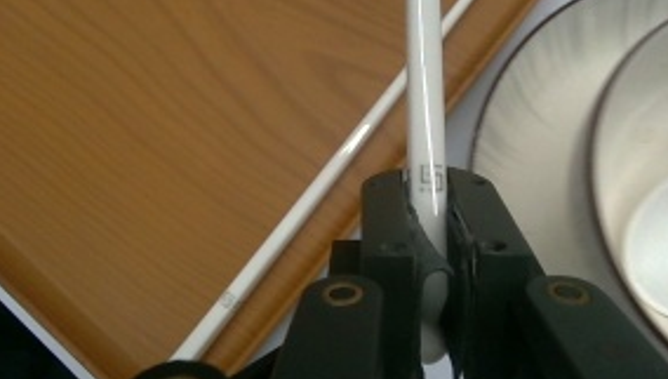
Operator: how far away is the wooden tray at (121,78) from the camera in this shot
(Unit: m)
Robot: 0.225 metres
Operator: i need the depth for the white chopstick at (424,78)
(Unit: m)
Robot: 0.093 metres
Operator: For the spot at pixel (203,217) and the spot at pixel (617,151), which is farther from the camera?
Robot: the spot at pixel (203,217)
